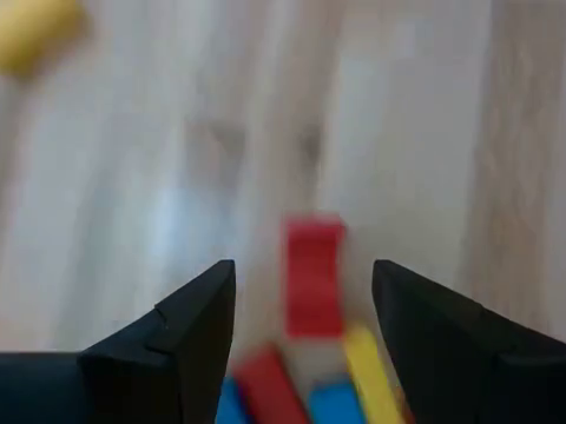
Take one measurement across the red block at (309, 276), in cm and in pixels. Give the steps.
True size ≈ 2.9 cm
Endpoints: (284, 276), (339, 278)
Apparent size = √((339 - 284)² + (278 - 276)²) = 55 px
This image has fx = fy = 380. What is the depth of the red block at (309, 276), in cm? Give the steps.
Depth = focal length × true size / apparent size = 380 × 2.9 / 55 = 20.0 cm
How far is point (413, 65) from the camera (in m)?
0.23
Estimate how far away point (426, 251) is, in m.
0.22
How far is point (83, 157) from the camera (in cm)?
22.8
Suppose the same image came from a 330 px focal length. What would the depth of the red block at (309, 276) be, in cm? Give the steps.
Depth = focal length × true size / apparent size = 330 × 2.9 / 55 = 17.4 cm
